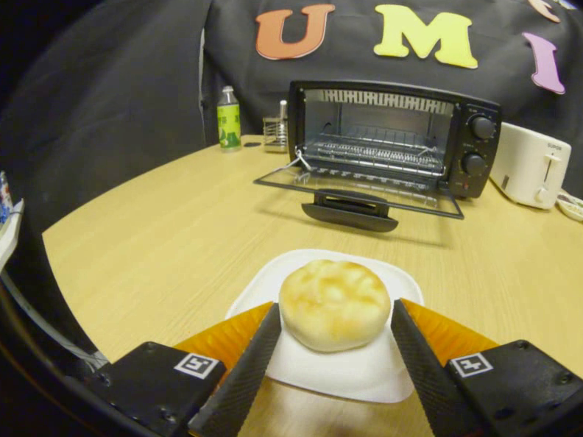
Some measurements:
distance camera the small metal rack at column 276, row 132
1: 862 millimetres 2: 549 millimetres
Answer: 2
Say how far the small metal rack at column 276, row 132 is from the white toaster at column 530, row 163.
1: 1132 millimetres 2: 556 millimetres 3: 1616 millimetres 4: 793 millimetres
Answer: 2
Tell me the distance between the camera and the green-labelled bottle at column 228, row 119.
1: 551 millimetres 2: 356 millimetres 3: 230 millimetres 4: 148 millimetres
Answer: 1
